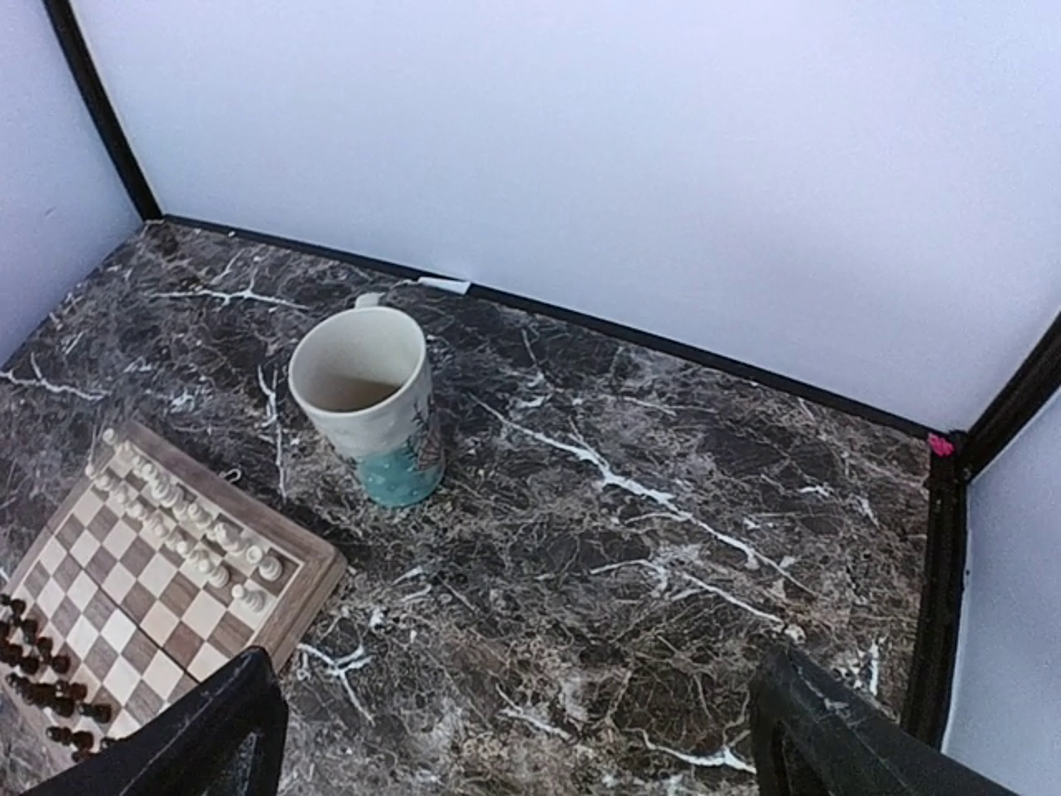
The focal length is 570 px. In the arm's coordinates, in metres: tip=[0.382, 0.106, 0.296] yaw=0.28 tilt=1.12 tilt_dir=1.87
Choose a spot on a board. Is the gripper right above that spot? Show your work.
Board: at (141, 626)
Spot straight below the gripper: (539, 759)
Error right in the image ≈ -0.304 m
Error up in the image ≈ 0.065 m
Image right, in the arm's axes = (cos(yaw), sin(yaw)) = (cos(0.28), sin(0.28)) = (0.961, 0.276)
Image up, in the arm's axes = (-sin(yaw), cos(yaw)) = (-0.276, 0.961)
Move = error right × image right + error up × image up = -0.304 × (0.961, 0.276) + 0.065 × (-0.276, 0.961) = (-0.310, -0.021) m
Goal = tip + move = (0.382, 0.106) + (-0.310, -0.021) = (0.072, 0.085) m
Length of the move = √((-0.310)² + (-0.021)²) = 0.311 m
Lined up (within 0.02 m)? 0.311 ≥ 0.02, so no
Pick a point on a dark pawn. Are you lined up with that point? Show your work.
Dark pawn: at (93, 712)
Spot straight below the gripper: (539, 759)
Error right in the image ≈ -0.328 m
Error up in the image ≈ -0.013 m, after correcting for the viewing angle (in raw pixels, the point is above the landing spot)
Image right, in the arm's axes = (cos(yaw), sin(yaw)) = (cos(0.28), sin(0.28)) = (0.961, 0.276)
Image up, in the arm's axes = (-sin(yaw), cos(yaw)) = (-0.276, 0.961)
Move = error right × image right + error up × image up = -0.328 × (0.961, 0.276) + (-0.013) × (-0.276, 0.961) = (-0.312, -0.103) m
Goal = tip + move = (0.382, 0.106) + (-0.312, -0.103) = (0.070, 0.003) m
Length of the move = √((-0.312)² + (-0.103)²) = 0.329 m
Lined up (within 0.02 m)? 0.329 ≥ 0.02, so no
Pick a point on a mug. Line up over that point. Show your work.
Mug: at (358, 373)
Spot straight below the gripper: (539, 759)
Error right in the image ≈ -0.121 m
Error up in the image ≈ 0.244 m
Image right, in the arm's axes = (cos(yaw), sin(yaw)) = (cos(0.28), sin(0.28)) = (0.961, 0.276)
Image up, in the arm's axes = (-sin(yaw), cos(yaw)) = (-0.276, 0.961)
Move = error right × image right + error up × image up = -0.121 × (0.961, 0.276) + 0.244 × (-0.276, 0.961) = (-0.184, 0.201) m
Goal = tip + move = (0.382, 0.106) + (-0.184, 0.201) = (0.198, 0.307) m
Length of the move = √((-0.184)² + 0.201²) = 0.273 m
Lined up already (within 0.02 m)? 0.273 ≥ 0.02, so no
